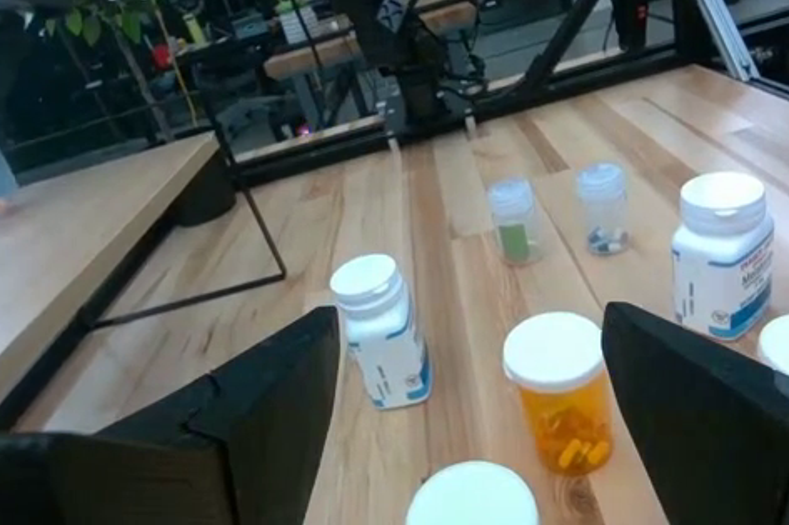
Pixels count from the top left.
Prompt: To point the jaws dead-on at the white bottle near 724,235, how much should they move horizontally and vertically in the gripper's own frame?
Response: Go 14.2 centimetres to the right and 3.7 centimetres down.

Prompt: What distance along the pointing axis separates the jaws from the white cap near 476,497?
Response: Roughly 4.5 centimetres.

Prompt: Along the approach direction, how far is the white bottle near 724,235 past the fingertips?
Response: Close to 15.7 centimetres.

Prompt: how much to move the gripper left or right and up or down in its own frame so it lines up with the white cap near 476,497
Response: To center the white cap near 476,497 on the tool axis, the gripper moves 0.9 centimetres to the right and 9.0 centimetres down.

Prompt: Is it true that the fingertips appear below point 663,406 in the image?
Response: No.

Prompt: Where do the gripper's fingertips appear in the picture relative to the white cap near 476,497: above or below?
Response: In the picture, the gripper's fingertips are above the white cap near 476,497.

